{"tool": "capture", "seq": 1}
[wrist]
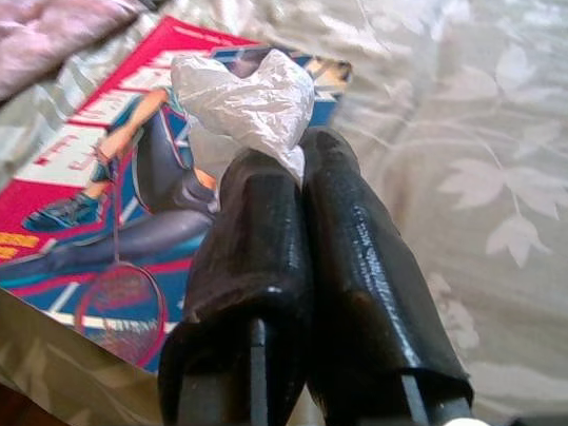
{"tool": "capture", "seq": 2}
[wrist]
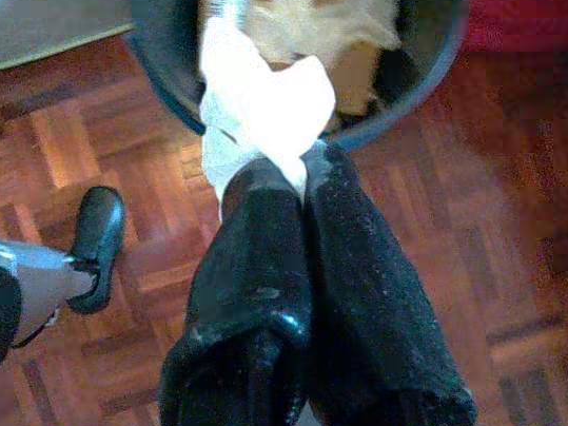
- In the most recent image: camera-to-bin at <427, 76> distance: 35 centimeters.
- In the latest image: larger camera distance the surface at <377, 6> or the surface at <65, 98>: The surface at <65, 98>.
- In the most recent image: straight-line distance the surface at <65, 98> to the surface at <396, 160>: 52 centimeters.
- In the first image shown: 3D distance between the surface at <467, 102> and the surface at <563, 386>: 17 centimeters.
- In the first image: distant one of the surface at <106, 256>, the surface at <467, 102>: The surface at <467, 102>.
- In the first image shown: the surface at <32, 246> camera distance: 21 centimeters.
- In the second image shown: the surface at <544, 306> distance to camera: 66 centimeters.
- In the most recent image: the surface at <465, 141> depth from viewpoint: 64 centimeters.
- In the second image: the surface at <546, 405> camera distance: 67 centimeters.
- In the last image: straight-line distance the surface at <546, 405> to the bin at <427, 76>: 60 centimeters.
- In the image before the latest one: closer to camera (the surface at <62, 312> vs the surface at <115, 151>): The surface at <62, 312>.
